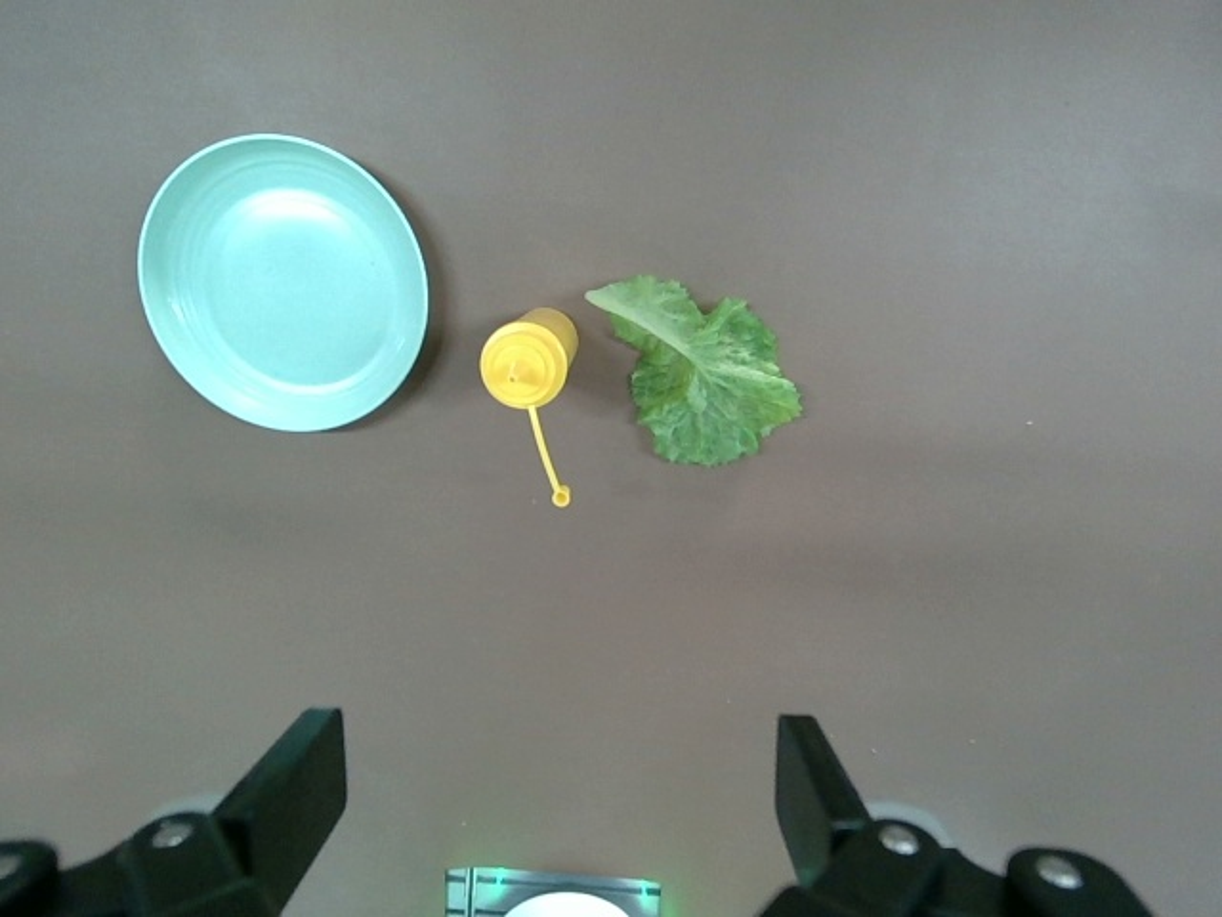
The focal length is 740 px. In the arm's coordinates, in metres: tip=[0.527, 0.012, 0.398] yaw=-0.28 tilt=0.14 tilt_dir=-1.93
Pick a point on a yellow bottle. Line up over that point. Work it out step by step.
Yellow bottle: pixel (527, 354)
Where the gripper would land: (600, 407)
Offset right in the picture ≈ -0.034 m
Offset up in the picture ≈ 0.057 m
Picture right, in the arm's axes = (cos(yaw), sin(yaw)) = (cos(-0.28), sin(-0.28)) = (0.961, -0.276)
Picture up, in the arm's axes = (-sin(yaw), cos(yaw)) = (0.276, 0.961)
Move = offset right × picture right + offset up × picture up = -0.034 × (0.961, -0.276) + 0.057 × (0.276, 0.961) = (-0.017, 0.064) m
New position = tip + move = (0.527, 0.012) + (-0.017, 0.064) = (0.510, 0.076) m
Distance to move = √((-0.017)² + 0.064²) = 0.066 m
Already lined up (within 0.02 m)? 0.066 ≥ 0.02, so no
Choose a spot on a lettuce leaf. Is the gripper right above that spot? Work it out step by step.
Lettuce leaf: pixel (711, 390)
Where the gripper would land: (600, 407)
Offset right in the picture ≈ 0.080 m
Offset up in the picture ≈ 0.015 m
Picture right, in the arm's axes = (cos(yaw), sin(yaw)) = (cos(-0.28), sin(-0.28)) = (0.961, -0.276)
Picture up, in the arm's axes = (-sin(yaw), cos(yaw)) = (0.276, 0.961)
Move = offset right × picture right + offset up × picture up = 0.080 × (0.961, -0.276) + 0.015 × (0.276, 0.961) = (0.081, -0.008) m
New position = tip + move = (0.527, 0.012) + (0.081, -0.008) = (0.608, 0.004) m
Distance to move = √(0.081² + (-0.008)²) = 0.081 m
Lined up (within 0.02 m)? 0.081 ≥ 0.02, so no
